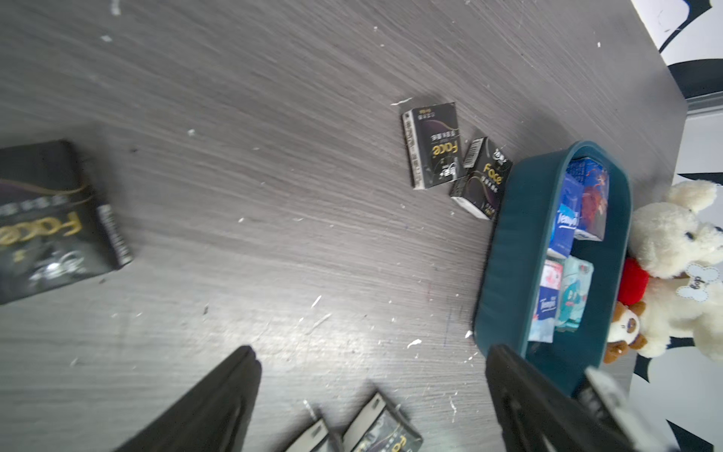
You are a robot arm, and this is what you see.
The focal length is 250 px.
[request] I want to know how far the box stand coloured packets @ (563, 222) is from the camera. (Unit: m) Digits only.
[reply] 0.240
[request] Give me the side offset to the box stand coloured packets @ (563, 222), measured from the fingertips. (Unit: m) Digits only. Positive means right.
[reply] 0.187
